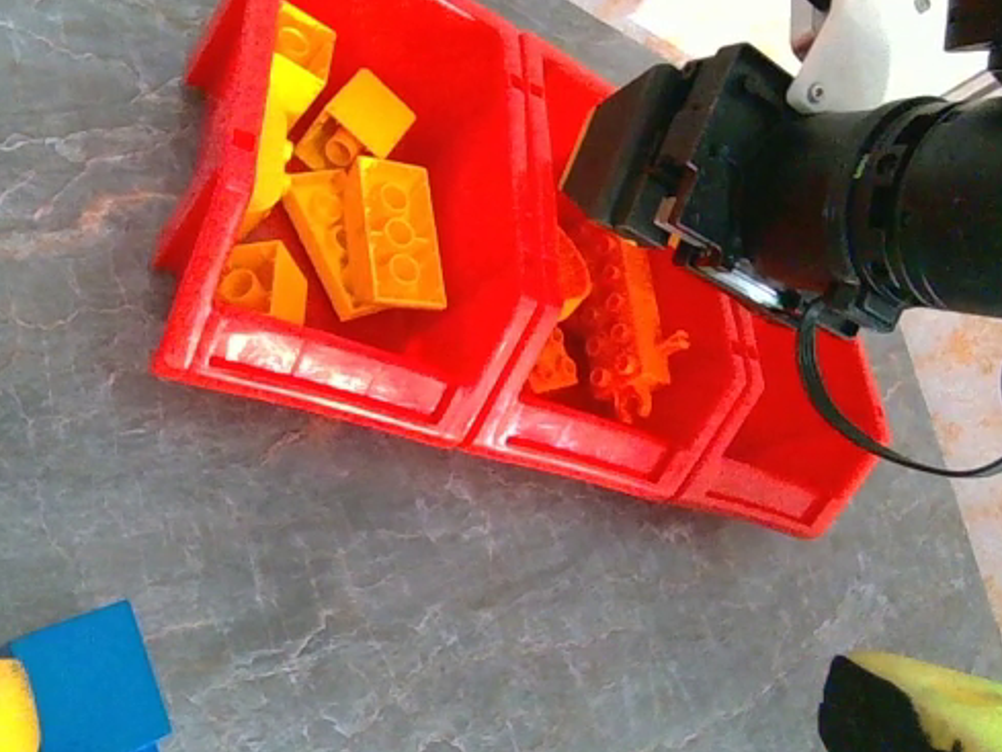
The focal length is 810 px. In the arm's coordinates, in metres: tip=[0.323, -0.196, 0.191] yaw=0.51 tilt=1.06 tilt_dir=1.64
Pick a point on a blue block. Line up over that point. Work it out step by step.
Blue block: at (87, 664)
Going straight down, the gripper lands at: (78, 749)
Gap right in the picture ≈ -0.001 m
Gap up in the picture ≈ 0.020 m
Picture right, in the arm's axes = (cos(yaw), sin(yaw)) = (cos(0.51), sin(0.51)) = (0.873, 0.488)
Picture up, in the arm's axes = (-sin(yaw), cos(yaw)) = (-0.488, 0.873)
Move = gap right × picture right + gap up × picture up = -0.001 × (0.873, 0.488) + 0.020 × (-0.488, 0.873) = (-0.011, 0.017) m
New position = tip + move = (0.323, -0.196) + (-0.011, 0.017) = (0.312, -0.179) m
Length of the move = √((-0.011)² + 0.017²) = 0.02025 m
Lined up before moving (within 0.02 m)? 0.02025 ≥ 0.02, so no
